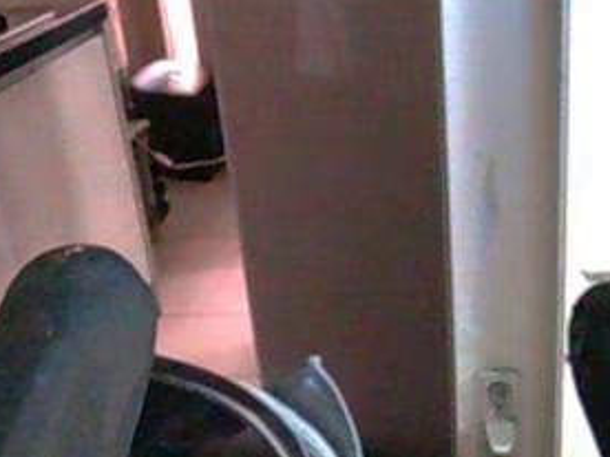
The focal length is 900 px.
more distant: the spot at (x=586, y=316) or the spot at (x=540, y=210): spot at (x=540, y=210)
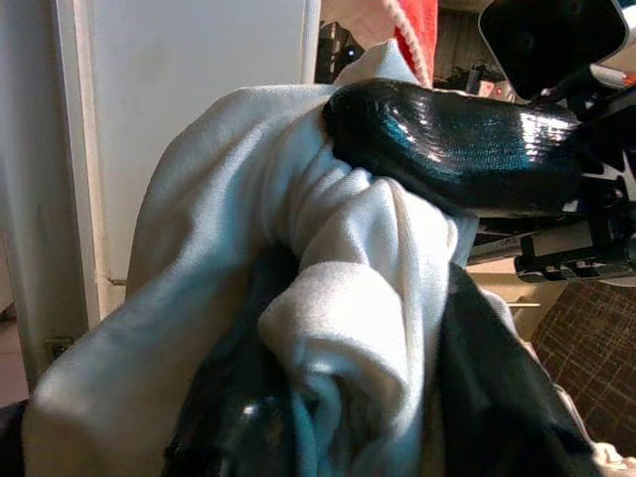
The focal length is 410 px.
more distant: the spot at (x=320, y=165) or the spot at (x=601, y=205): spot at (x=601, y=205)
